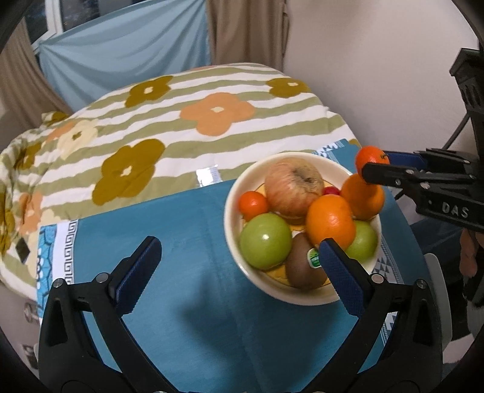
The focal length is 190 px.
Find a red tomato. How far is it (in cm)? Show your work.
Pixel: (253, 203)
Edges: (239, 210), (265, 198)
Span in the image = √((265 − 239)² + (210 − 198)²) = 29 px
Real span ≈ 3.3 cm
Depth = focal length × real span ÷ span in the image = 190 × 3.3 ÷ 29 = 21.6 cm
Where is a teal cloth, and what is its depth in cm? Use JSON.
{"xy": [150, 38], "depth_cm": 86.8}
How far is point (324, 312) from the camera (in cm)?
16.1
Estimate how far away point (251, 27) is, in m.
0.946
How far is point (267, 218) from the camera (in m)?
0.174
